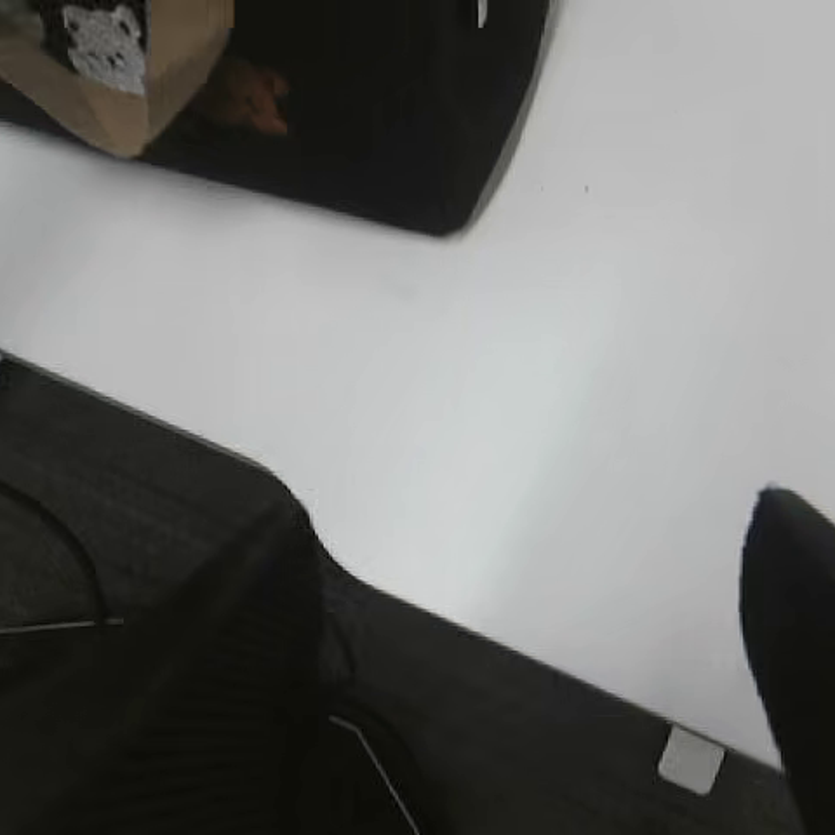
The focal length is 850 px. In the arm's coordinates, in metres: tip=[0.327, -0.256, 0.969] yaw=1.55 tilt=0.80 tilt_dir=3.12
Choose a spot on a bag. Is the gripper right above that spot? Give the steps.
Bag: at (402, 103)
Going straight down, the gripper lands at: (528, 656)
Offset right in the picture ≈ -0.042 m
Offset up in the picture ≈ 0.174 m
Picture right, in the arm's axes = (cos(yaw), sin(yaw)) = (cos(1.55), sin(1.55)) = (0.021, 1.000)
Picture up, in the arm's axes = (-sin(yaw), cos(yaw)) = (-1.000, 0.021)
Move = offset right × picture right + offset up × picture up = -0.042 × (0.021, 1.000) + 0.174 × (-1.000, 0.021) = (-0.175, -0.038) m
Goal = tip + move = (0.327, -0.256) + (-0.175, -0.038) = (0.152, -0.294) m
Length of the move = √((-0.175)² + (-0.038)²) = 0.179 m
Lined up (within 0.02 m)? 0.179 ≥ 0.02, so no
